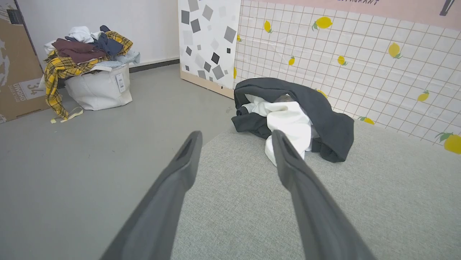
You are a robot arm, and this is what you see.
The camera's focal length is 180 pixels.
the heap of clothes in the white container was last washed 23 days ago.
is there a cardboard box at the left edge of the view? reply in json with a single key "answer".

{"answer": "yes"}

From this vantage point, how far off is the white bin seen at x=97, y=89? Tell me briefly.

Looking through the camera, the white bin seen at x=97, y=89 is about 103.7 cm away.

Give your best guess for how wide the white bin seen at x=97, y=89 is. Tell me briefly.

The physical width of the white bin seen at x=97, y=89 comes out to 22.5 cm.

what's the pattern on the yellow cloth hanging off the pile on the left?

plaid, yellow and black

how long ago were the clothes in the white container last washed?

23 days ago

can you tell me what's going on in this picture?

a gripper points at a heap of black and white fabric on a grey floor, with a white container overflowing with clothes at the back left and a wall decorated with lemons behind.

